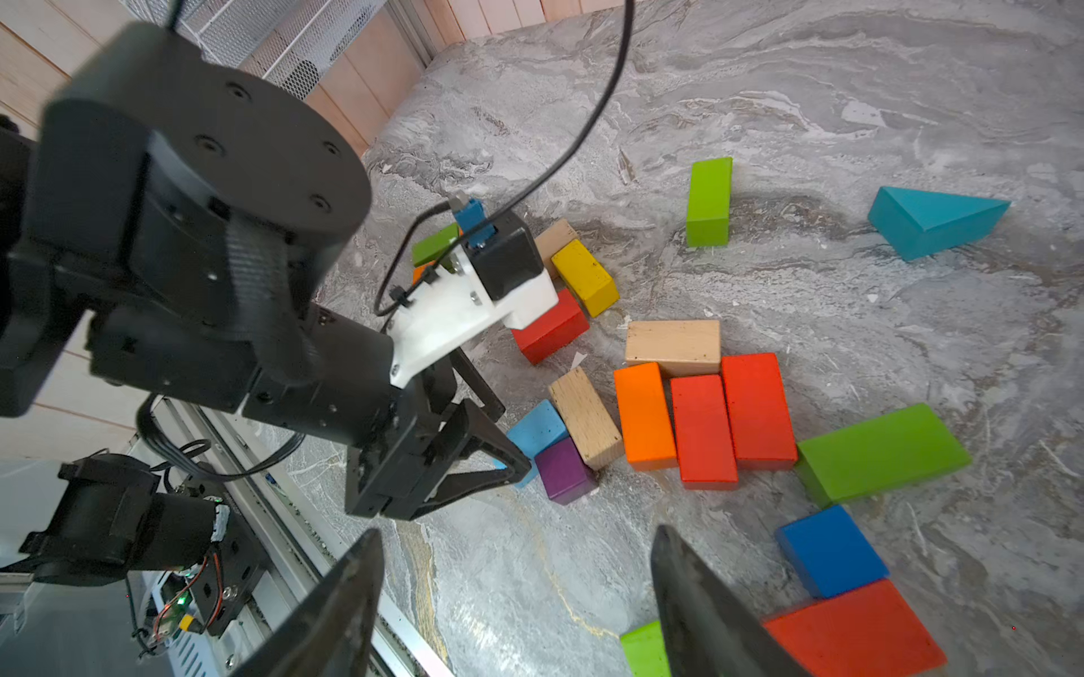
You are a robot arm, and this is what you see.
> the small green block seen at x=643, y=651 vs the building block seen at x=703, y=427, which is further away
the building block
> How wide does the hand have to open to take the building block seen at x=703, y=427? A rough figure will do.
~30 millimetres
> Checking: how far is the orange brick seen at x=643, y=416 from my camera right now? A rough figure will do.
~244 millimetres
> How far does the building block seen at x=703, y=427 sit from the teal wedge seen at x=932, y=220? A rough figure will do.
~178 millimetres
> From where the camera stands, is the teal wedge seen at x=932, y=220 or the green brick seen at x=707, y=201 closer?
the teal wedge
